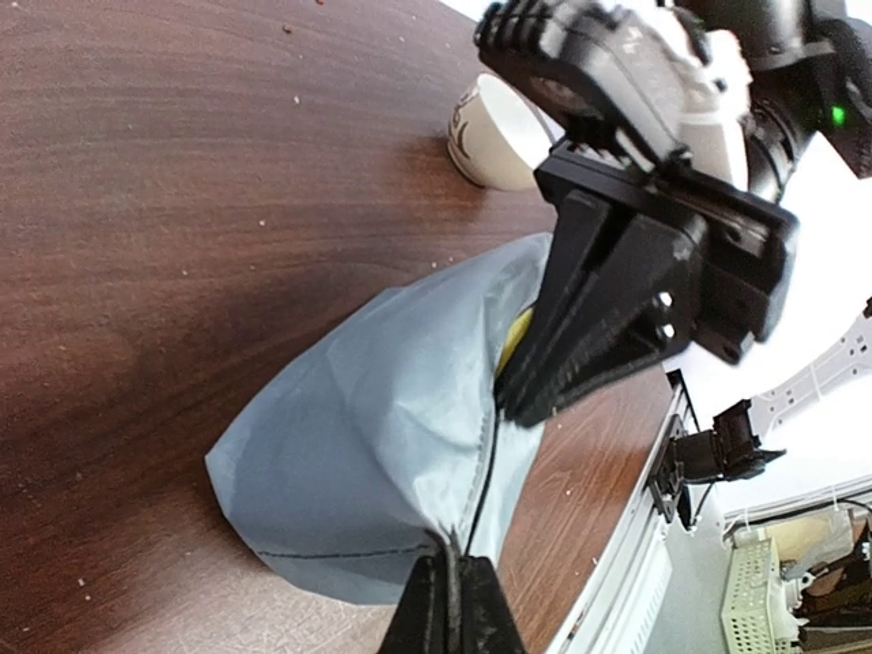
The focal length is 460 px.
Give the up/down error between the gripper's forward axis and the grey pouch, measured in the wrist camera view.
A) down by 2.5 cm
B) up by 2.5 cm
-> B)
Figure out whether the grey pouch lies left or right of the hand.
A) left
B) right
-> A)
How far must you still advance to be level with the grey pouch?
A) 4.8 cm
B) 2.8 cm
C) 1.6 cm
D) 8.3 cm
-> C)
